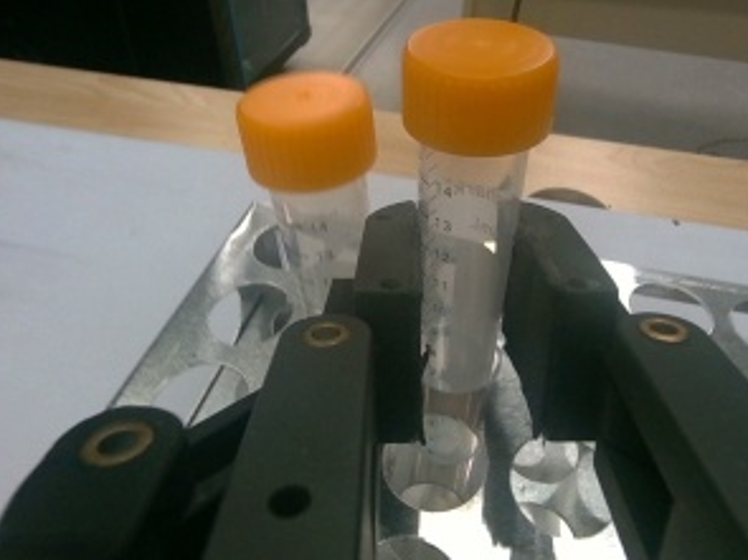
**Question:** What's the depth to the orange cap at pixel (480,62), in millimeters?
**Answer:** 62 mm

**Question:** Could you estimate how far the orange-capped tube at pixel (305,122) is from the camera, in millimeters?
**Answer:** 85 mm

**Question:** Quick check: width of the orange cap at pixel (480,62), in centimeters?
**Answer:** 1.8 cm

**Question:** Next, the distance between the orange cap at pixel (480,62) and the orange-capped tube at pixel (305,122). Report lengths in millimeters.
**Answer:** 34 mm

